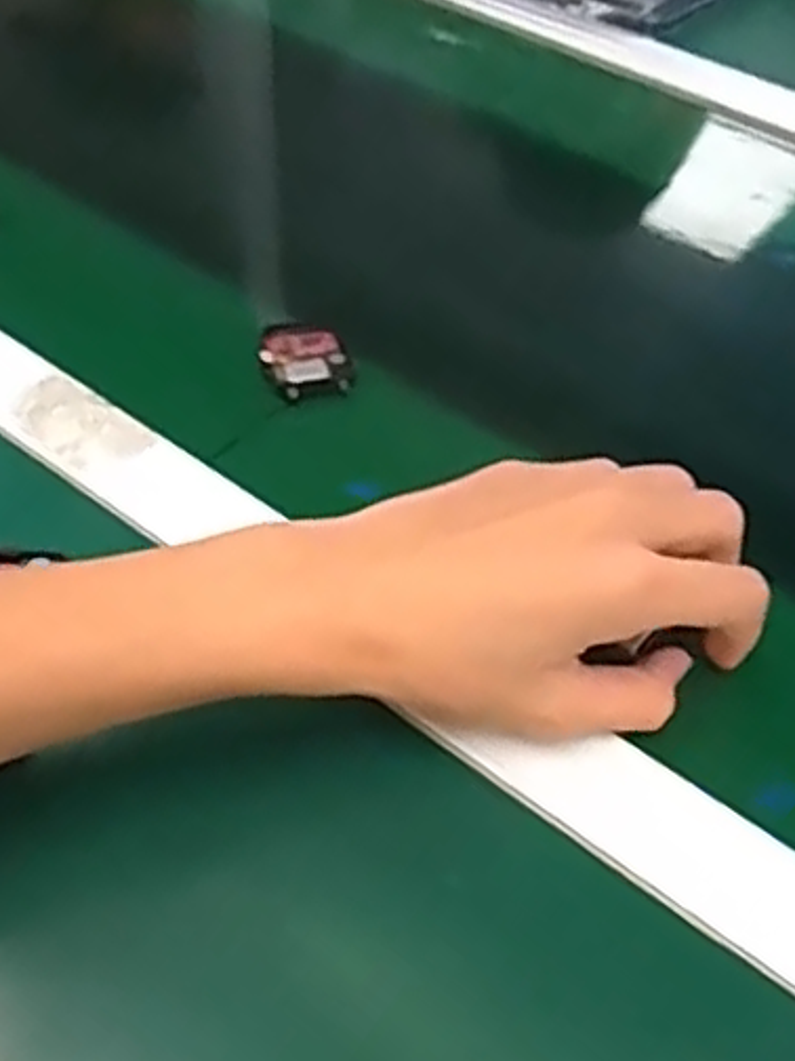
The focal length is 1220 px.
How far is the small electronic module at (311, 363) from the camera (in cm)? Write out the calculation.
Edges: (259, 363), (351, 363)
Physical size ≈ 4.1 cm
Size in pixels = 351 - 259 = 92 px
Depth = focal length × physical size / size in pixels = 1220 × 4.1 / 92 = 54.4 cm
